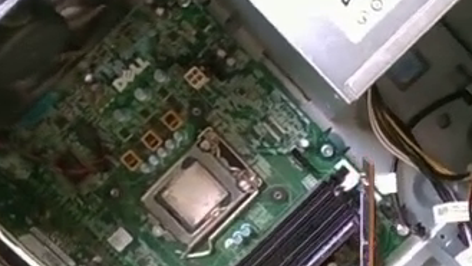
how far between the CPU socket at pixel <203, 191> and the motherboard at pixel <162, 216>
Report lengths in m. 0.031 metres
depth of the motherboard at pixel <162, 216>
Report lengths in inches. Maybe 14.4 inches.
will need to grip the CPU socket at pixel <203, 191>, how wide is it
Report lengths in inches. My estimate is 2.6 inches.
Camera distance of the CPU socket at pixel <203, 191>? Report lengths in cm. It's roughly 36.6 centimetres from the lens.
